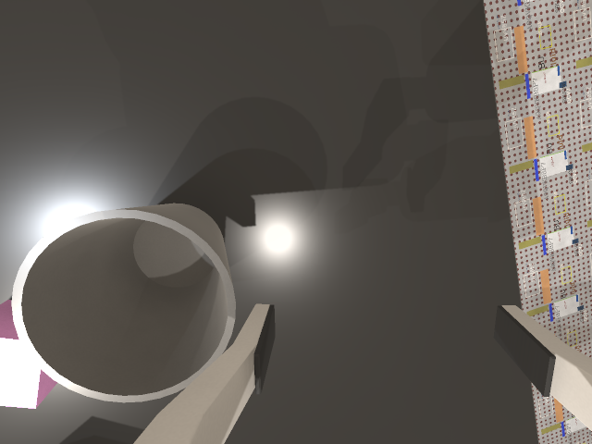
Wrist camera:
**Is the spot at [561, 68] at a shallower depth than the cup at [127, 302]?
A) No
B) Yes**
A)

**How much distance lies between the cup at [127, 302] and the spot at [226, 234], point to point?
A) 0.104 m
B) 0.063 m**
B)

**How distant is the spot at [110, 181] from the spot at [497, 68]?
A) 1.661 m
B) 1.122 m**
B)

